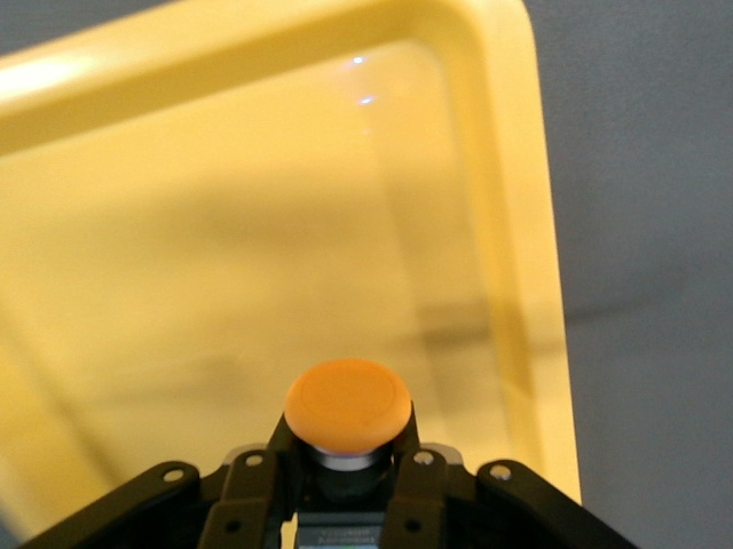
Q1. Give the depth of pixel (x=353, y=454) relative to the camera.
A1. 12.1 centimetres.

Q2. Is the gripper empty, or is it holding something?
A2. The gripper appears to be holding an object with a rounded top.

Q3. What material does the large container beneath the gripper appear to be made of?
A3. It appears to be made of smooth, glossy plastic.

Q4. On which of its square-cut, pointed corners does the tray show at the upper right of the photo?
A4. The tray's corner at the upper right is not square-cut or pointed, but rounded.

